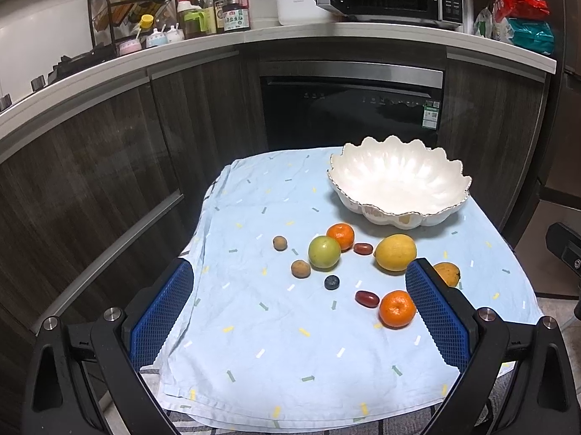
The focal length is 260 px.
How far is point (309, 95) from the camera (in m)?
0.795
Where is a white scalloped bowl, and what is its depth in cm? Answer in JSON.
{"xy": [406, 186], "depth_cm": 52.5}
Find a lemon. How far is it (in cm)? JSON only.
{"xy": [397, 250], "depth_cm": 33.5}
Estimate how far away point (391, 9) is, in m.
0.700
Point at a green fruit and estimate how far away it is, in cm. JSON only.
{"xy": [324, 248], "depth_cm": 35.9}
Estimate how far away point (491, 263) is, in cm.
32.7
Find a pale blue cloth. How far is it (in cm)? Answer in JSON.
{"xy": [252, 335], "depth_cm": 28.4}
